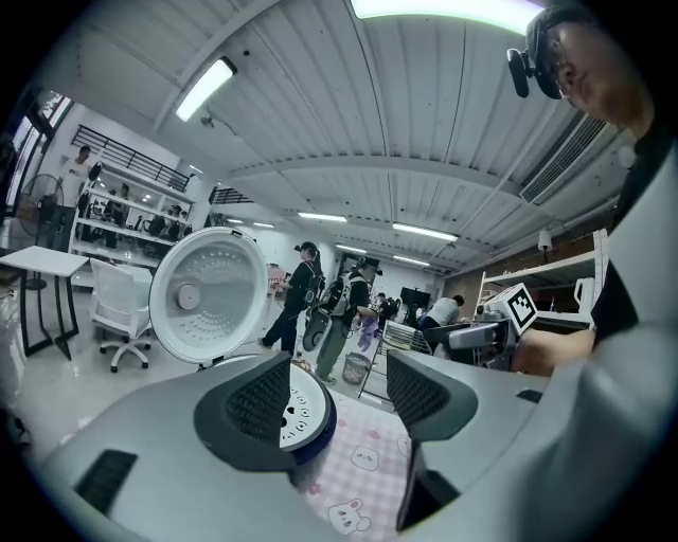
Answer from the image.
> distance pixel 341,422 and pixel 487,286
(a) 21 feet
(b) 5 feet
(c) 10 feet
(c)
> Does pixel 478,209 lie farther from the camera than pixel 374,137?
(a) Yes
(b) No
(a)
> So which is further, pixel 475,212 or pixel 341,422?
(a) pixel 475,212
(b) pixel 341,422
(a)
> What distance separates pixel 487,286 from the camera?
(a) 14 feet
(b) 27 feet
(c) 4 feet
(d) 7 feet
(d)
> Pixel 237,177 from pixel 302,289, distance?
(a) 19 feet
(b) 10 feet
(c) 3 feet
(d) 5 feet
(b)
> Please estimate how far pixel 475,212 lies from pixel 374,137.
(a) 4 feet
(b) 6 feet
(b)
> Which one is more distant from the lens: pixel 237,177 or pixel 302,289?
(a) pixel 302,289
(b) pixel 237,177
(b)
